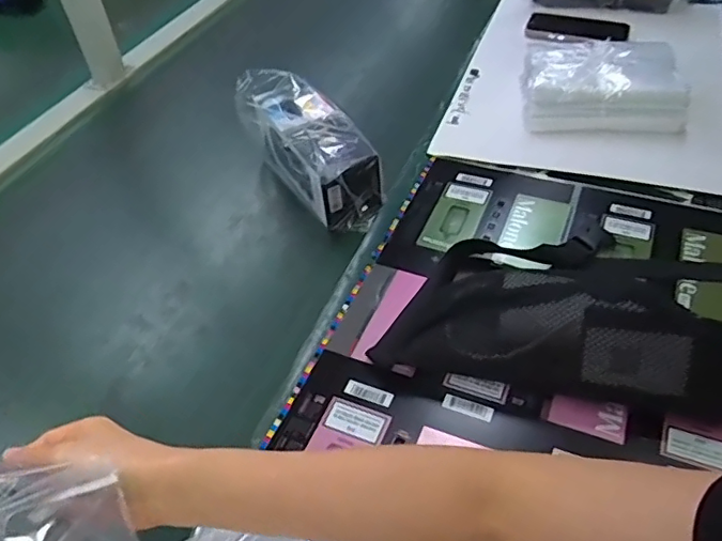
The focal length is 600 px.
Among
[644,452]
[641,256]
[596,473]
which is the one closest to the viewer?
[596,473]

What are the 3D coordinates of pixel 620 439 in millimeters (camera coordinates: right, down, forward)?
(210, 137, 479)

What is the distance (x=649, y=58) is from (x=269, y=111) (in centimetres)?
49.5

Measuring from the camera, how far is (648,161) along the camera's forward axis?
0.809 m

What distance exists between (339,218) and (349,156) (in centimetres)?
8.1

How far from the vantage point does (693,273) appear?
0.594 meters

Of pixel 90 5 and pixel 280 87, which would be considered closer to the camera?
pixel 280 87

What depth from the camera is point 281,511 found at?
366mm

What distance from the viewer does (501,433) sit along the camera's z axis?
49.5 centimetres

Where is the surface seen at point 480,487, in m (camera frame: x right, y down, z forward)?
(0.073, 0.133, 0.367)

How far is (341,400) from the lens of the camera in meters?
0.523

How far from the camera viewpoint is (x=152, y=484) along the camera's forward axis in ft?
1.174

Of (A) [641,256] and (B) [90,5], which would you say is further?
(B) [90,5]

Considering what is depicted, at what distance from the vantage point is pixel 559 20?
0.956m

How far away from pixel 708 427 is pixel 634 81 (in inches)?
17.64

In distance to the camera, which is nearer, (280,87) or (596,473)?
(596,473)

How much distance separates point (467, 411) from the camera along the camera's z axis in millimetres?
509

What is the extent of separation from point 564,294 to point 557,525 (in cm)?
20.5

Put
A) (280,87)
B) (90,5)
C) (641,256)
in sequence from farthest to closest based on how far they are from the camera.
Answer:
1. (90,5)
2. (280,87)
3. (641,256)

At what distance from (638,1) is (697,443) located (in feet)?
2.634

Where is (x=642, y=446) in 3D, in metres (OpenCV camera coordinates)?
(0.225, 0.141, 0.475)

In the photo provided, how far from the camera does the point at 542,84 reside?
75.6 centimetres

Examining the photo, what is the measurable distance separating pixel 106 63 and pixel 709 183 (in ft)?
3.045
